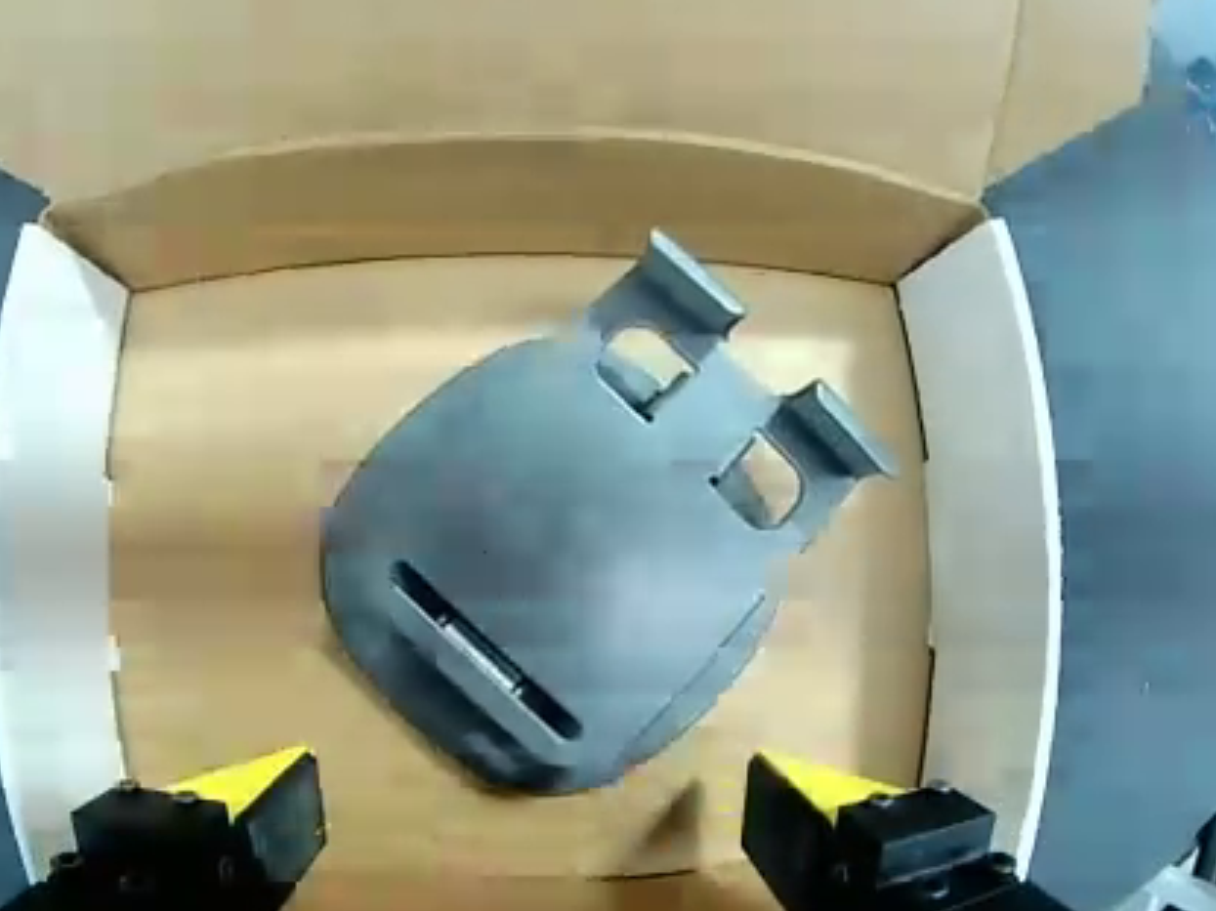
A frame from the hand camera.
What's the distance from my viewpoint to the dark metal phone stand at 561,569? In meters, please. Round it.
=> I'd estimate 0.10 meters.
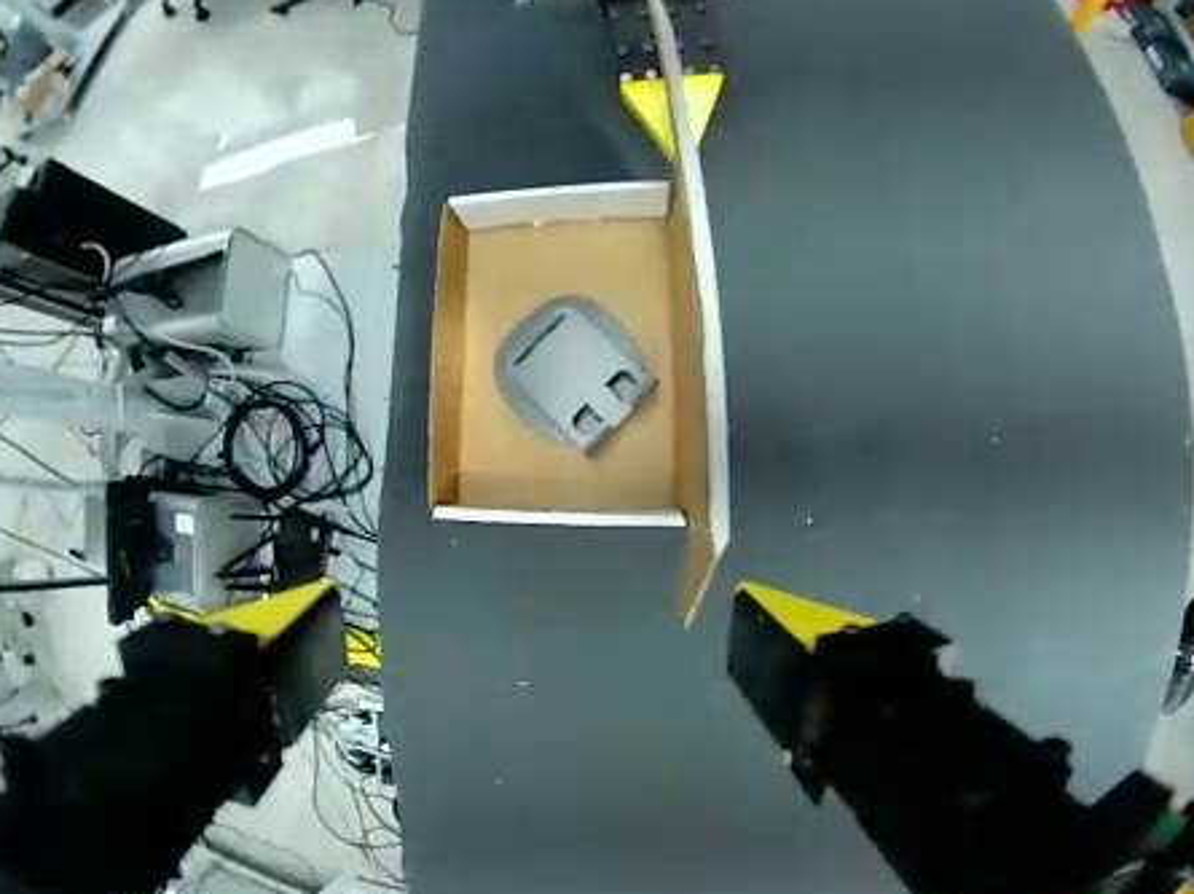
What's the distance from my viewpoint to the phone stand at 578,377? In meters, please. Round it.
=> I'd estimate 0.33 meters.
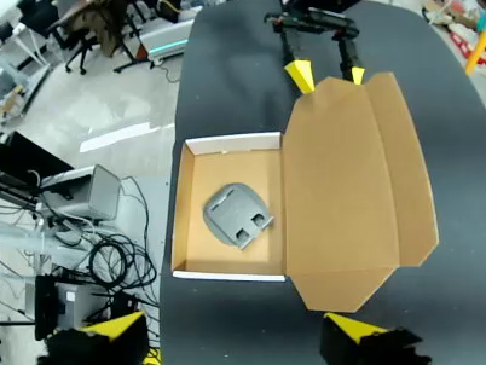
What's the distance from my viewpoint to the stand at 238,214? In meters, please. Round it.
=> I'd estimate 0.34 meters.
